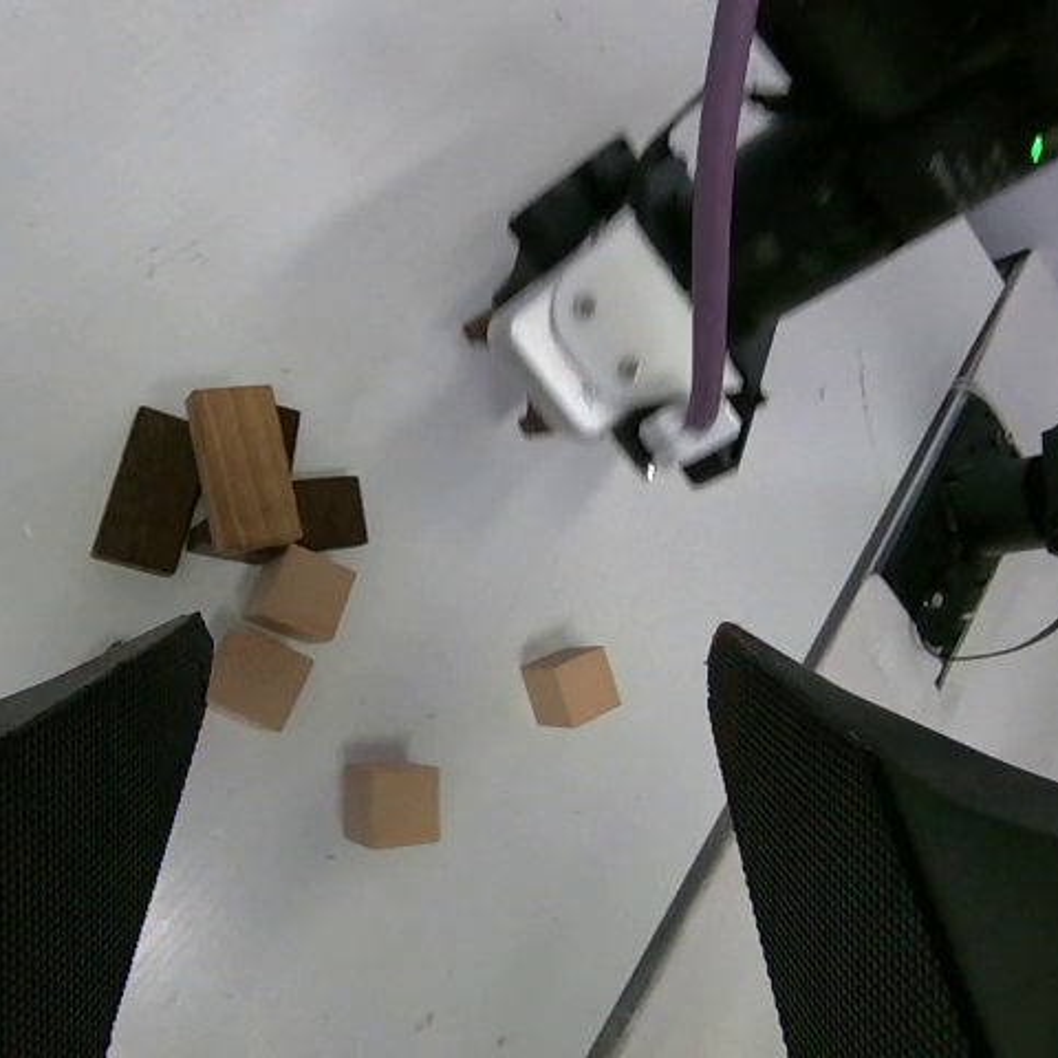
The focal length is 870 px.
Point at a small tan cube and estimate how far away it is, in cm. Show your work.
Pixel: (391, 799)
Edges: (344, 805), (437, 805)
Size in pixels = 437 - 344 = 93 px
True size: about 3.8 cm
Depth = focal length * true size / size in pixels = 870 * 3.8 / 93 = 35.5 cm
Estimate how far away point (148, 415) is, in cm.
32.7
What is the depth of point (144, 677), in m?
0.122
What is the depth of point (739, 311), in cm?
27.5
